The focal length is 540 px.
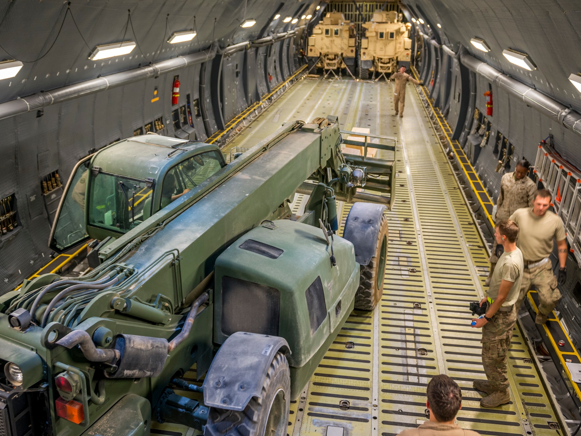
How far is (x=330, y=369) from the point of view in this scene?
19.5 ft

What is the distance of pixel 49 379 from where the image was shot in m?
3.11

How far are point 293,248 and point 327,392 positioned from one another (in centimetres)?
176

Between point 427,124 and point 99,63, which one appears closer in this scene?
point 99,63

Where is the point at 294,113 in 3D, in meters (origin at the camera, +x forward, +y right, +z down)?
(18.34, 0.14, -3.53)

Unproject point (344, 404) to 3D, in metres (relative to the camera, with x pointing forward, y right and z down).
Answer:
(5.41, 0.53, 1.86)

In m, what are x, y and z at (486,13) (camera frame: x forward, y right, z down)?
(8.05, 2.92, -3.05)

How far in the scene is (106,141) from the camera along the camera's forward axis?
1021 centimetres

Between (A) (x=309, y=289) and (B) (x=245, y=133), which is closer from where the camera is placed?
(A) (x=309, y=289)

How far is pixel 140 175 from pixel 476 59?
30.7 feet

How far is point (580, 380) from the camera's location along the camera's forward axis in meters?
5.57

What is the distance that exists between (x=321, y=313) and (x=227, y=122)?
1259 centimetres

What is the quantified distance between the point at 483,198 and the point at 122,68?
722 cm

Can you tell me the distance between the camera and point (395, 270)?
320 inches

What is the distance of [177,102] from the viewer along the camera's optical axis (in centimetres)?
1309

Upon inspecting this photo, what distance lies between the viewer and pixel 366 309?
6.93 m

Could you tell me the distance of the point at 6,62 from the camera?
6.27 meters

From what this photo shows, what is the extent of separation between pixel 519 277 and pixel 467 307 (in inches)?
92.7

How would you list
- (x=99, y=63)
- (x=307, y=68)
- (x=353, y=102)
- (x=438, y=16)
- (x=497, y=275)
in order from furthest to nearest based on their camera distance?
(x=307, y=68) > (x=353, y=102) > (x=438, y=16) > (x=99, y=63) > (x=497, y=275)

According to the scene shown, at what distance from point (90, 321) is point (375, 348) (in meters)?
3.86

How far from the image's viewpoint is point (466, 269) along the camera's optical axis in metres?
8.13

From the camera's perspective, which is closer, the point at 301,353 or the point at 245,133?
the point at 301,353

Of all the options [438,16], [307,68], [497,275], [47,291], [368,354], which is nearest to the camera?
[47,291]
